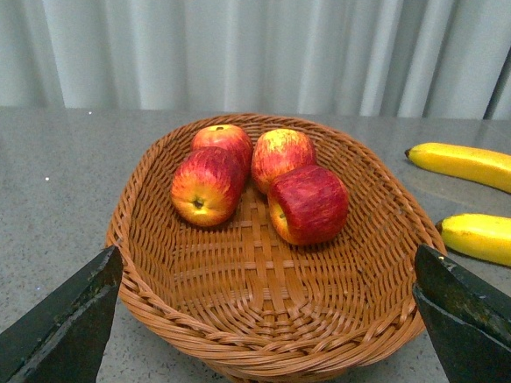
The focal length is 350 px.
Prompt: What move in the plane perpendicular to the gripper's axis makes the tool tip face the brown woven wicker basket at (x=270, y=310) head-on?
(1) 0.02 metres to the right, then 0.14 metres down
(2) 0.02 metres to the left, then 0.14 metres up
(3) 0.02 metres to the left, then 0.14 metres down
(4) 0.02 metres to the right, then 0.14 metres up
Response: 1

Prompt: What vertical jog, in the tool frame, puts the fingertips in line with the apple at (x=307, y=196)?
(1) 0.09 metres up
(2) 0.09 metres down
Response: 2

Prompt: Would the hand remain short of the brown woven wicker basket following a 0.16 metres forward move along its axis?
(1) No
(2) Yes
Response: 1

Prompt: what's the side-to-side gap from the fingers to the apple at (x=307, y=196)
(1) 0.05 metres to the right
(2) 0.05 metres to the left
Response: 1

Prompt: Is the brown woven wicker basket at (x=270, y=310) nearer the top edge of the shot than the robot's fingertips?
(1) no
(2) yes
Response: 1

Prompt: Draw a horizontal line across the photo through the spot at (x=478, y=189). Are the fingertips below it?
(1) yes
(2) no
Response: 1

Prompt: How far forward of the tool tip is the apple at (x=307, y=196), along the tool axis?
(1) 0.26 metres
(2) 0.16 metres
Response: 2

